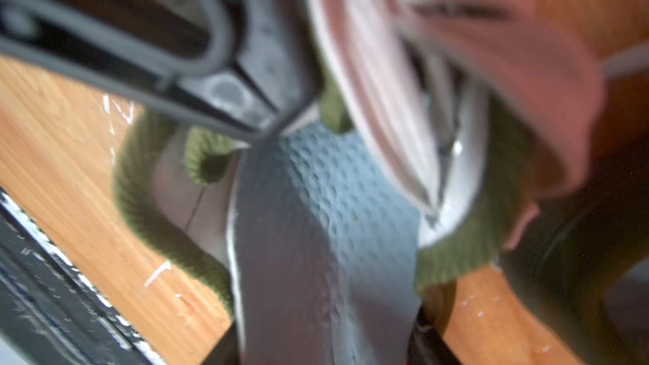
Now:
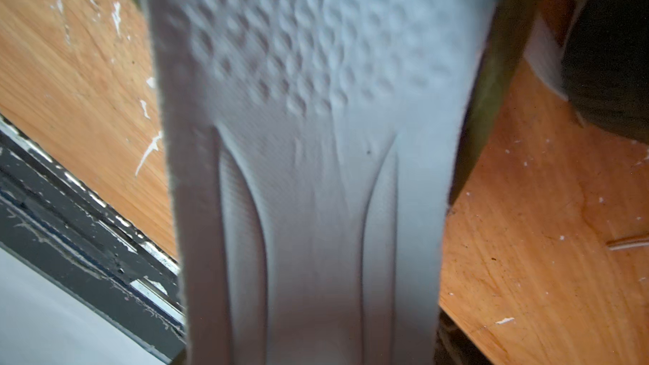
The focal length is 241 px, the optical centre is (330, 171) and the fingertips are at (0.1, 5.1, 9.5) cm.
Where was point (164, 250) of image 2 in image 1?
[157, 351]
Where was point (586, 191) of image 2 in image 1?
[533, 340]
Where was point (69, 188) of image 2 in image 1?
[79, 288]
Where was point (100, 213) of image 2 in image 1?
[102, 312]
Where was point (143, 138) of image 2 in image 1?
[157, 259]
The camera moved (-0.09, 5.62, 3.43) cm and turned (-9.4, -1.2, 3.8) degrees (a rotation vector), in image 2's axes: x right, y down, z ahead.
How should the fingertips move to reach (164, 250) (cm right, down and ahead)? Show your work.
Same point in image 1: (157, 351)
Lens distortion: small, but non-square pixels can throw off triangulation
Estimated depth ~ 18.8 cm
Right of the camera ~ -12.9 cm
Down from the camera ~ 5.7 cm
Offset = (right, down, depth) - fingertips = (-12.9, 5.7, 18.8) - (0.1, 5.1, 9.5) = (-13.0, 0.6, 9.3) cm
Would the fingertips close on that exact spot? no
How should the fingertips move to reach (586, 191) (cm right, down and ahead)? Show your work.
Same point in image 1: (533, 340)
Lens distortion: small, but non-square pixels can throw off triangulation
Estimated depth ~ 13.1 cm
Right of the camera = (x - centre x) * depth / focal length = (586 - 330) * 13.1 / 241 = 13.9 cm
Down from the camera = (y - centre y) * depth / focal length = (191 - 171) * 13.1 / 241 = 1.1 cm
Offset = (right, down, depth) - fingertips = (13.9, 1.1, 13.1) - (0.1, 5.1, 9.5) = (13.8, -4.0, 3.6) cm
Would the fingertips close on that exact spot? no
